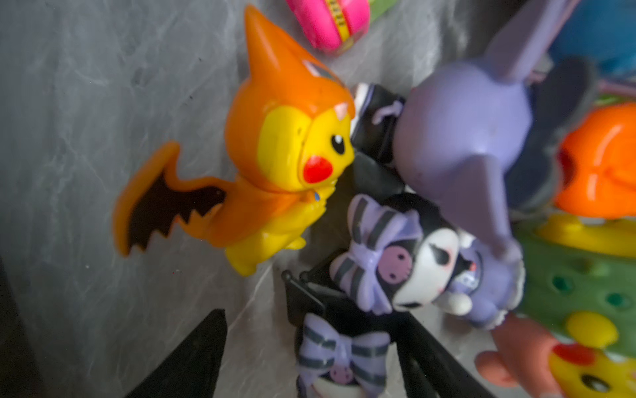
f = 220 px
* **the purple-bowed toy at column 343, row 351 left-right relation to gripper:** right
